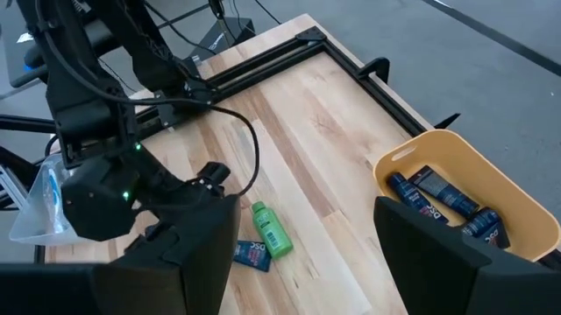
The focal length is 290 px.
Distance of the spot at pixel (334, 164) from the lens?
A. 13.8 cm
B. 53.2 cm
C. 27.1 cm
B
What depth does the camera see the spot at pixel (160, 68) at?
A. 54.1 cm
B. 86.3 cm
A
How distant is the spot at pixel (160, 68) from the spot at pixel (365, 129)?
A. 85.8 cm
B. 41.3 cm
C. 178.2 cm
B
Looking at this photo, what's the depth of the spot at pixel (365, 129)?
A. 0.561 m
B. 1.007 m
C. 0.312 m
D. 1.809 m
A
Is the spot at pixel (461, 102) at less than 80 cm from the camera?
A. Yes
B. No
B
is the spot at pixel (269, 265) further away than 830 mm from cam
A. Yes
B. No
B
